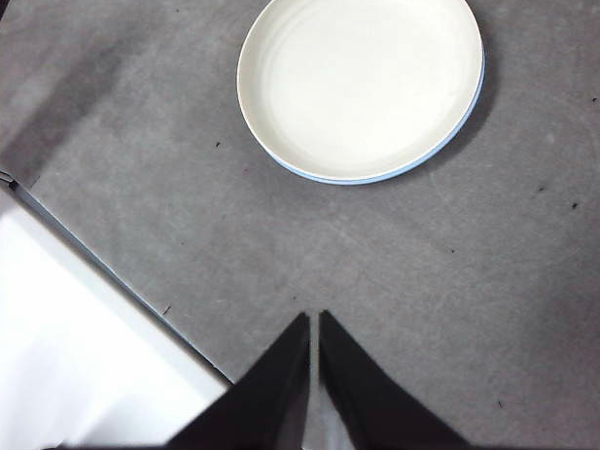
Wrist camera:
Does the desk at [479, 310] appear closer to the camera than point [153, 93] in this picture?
Yes.

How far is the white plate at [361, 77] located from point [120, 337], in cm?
Approximately 30.9 cm.

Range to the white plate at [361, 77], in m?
It's roughly 0.386 m from the lens.

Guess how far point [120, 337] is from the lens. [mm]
Estimated at 385 mm.

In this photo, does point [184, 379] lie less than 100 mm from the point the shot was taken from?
No.

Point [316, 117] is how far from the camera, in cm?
That's 38.7 cm.

